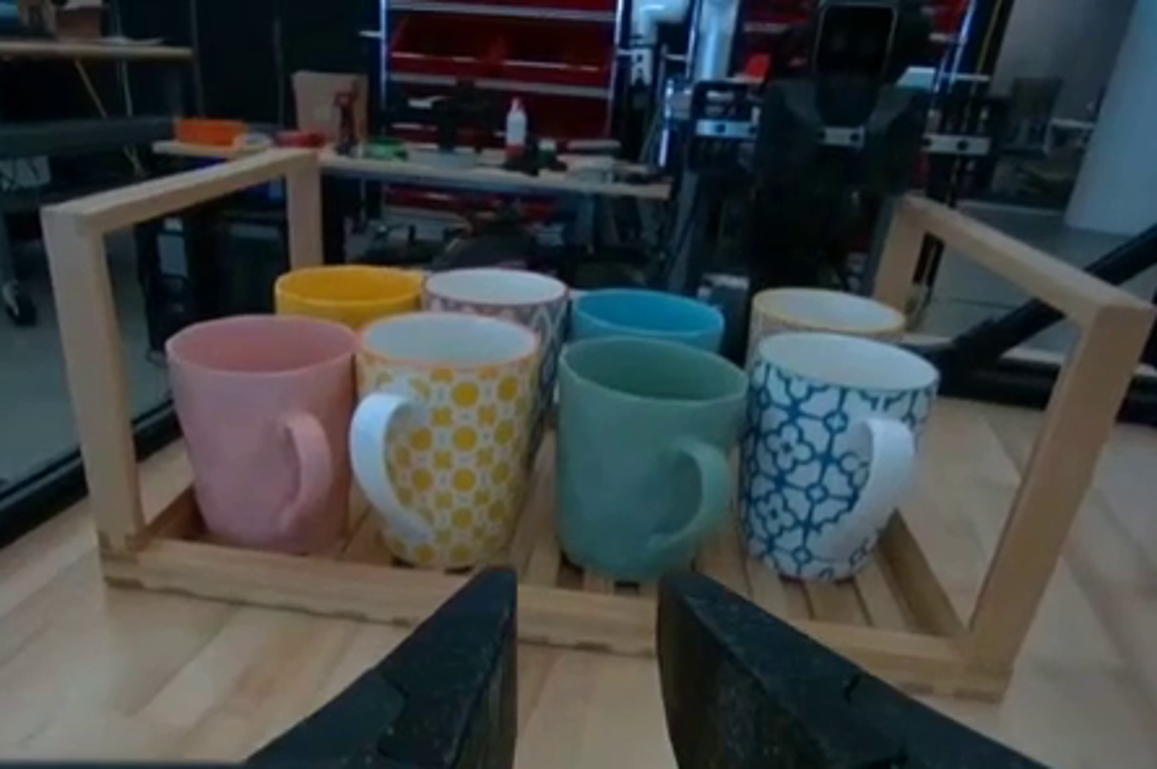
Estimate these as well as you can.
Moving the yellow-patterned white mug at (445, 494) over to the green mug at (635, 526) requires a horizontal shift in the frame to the right.
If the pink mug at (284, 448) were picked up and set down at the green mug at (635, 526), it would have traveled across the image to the right.
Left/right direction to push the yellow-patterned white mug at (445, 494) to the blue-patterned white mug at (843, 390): right.
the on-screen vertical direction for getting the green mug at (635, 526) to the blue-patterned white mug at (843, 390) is up
